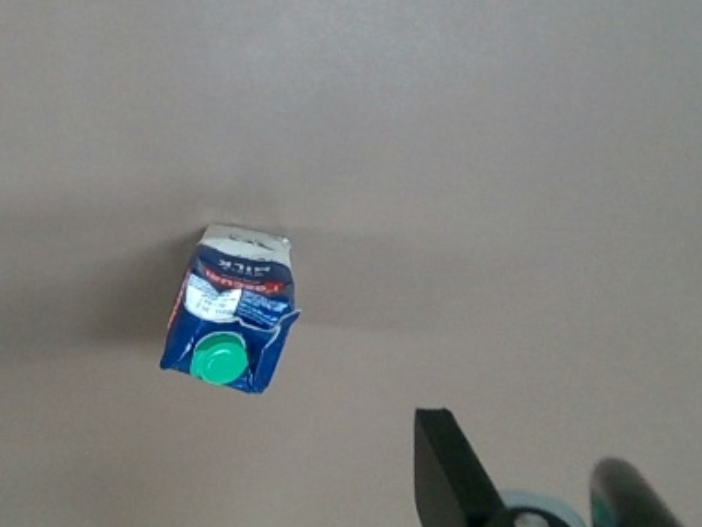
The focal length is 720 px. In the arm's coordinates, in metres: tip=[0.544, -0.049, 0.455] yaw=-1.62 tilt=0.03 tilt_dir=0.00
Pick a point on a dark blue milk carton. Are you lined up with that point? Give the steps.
Dark blue milk carton: pixel (236, 312)
Going straight down, the gripper lands at: (235, 189)
Error right in the picture ≈ 0.002 m
Error up in the picture ≈ -0.050 m
Picture right, in the arm's axes = (cos(yaw), sin(yaw)) = (cos(-1.62), sin(-1.62)) = (-0.049, -0.999)
Picture up, in the arm's axes = (-sin(yaw), cos(yaw)) = (0.999, -0.049)
Move = error right · picture right + error up · picture up = 0.002 · (-0.049, -0.999) + (-0.050) · (0.999, -0.049) = (-0.050, 0.000) m
Goal = tip + move = (0.544, -0.049) + (-0.050, 0.000) = (0.494, -0.049) m
Length of the move = √((-0.050)² + 0.000²) = 0.050 m
Lined up (within 0.02 m)? 0.050 ≥ 0.02, so no
